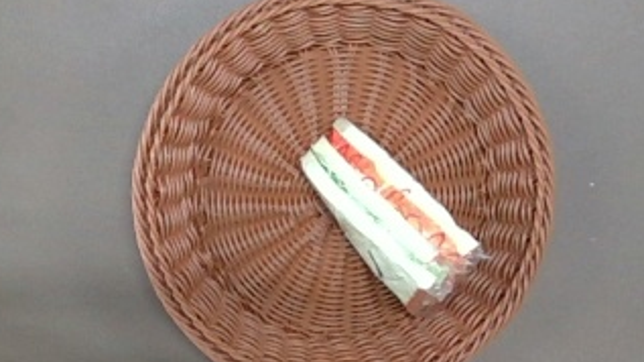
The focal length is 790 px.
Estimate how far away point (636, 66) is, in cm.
58.7
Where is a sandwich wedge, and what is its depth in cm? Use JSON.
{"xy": [391, 212], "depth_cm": 51.1}
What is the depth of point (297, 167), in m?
0.59
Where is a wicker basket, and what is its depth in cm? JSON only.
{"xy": [220, 245], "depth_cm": 59.5}
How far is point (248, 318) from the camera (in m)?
0.60
